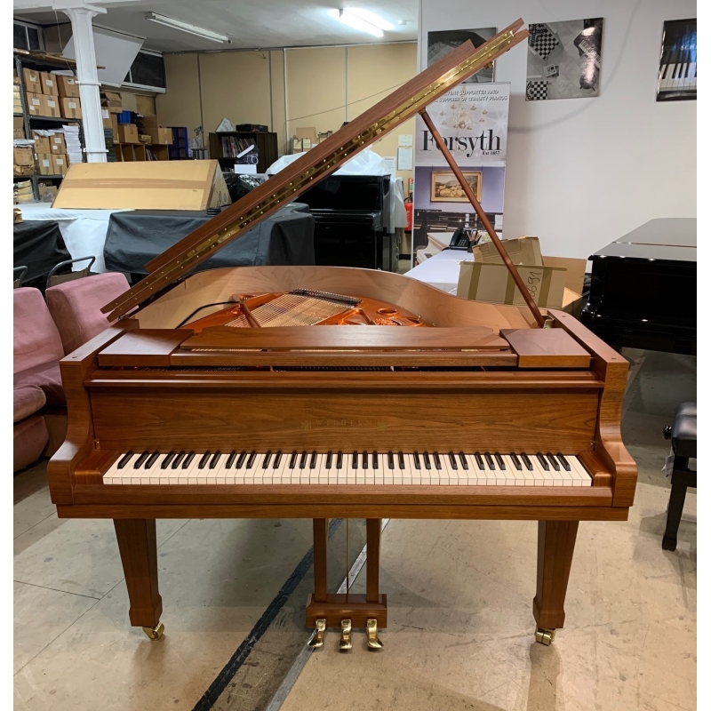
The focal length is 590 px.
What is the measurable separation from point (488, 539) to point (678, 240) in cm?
220

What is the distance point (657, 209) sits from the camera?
4.96 metres

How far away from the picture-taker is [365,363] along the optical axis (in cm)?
161

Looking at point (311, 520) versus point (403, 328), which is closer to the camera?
point (403, 328)

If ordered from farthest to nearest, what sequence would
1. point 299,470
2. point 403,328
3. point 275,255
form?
point 275,255
point 403,328
point 299,470

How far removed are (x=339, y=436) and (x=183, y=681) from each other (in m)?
0.99

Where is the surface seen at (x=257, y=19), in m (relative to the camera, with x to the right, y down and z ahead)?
(-1.24, -4.26, 7.42)

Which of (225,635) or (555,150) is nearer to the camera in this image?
(225,635)

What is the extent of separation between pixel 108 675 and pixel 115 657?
0.26ft

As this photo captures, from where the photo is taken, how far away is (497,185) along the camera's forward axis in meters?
5.07

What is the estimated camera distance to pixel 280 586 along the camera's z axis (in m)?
2.31

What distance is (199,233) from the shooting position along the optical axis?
1688mm

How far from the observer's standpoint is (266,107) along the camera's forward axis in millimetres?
9719

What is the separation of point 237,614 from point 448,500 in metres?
1.10

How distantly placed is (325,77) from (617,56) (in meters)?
5.62

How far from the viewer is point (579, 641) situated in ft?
6.65

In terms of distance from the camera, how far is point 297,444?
1620 mm

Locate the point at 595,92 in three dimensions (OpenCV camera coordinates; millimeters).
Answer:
(2001, -2186, 4875)

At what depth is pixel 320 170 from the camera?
5.47 ft

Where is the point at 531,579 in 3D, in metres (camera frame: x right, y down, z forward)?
(0.70, 0.89, 2.34)

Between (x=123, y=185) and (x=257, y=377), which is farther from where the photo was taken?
(x=123, y=185)

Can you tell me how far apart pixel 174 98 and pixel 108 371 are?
9.98m

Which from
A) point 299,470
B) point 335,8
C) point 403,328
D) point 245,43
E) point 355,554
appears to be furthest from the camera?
point 245,43
